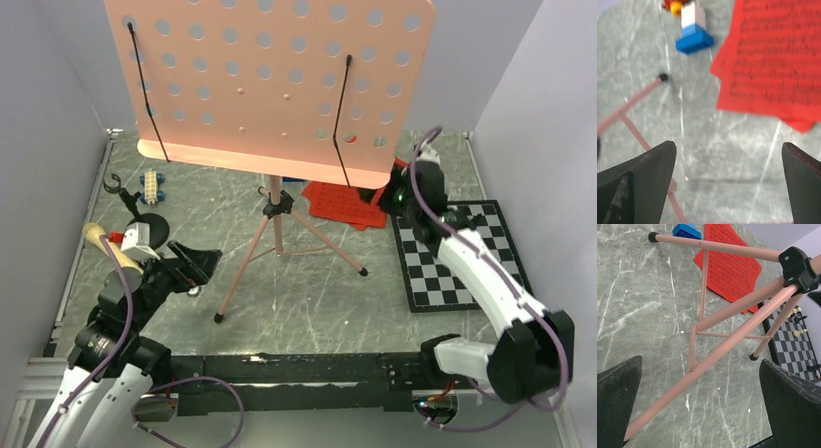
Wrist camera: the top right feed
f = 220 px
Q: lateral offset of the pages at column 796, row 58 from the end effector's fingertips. Right by 0.094 m
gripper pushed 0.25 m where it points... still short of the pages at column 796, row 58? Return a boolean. False
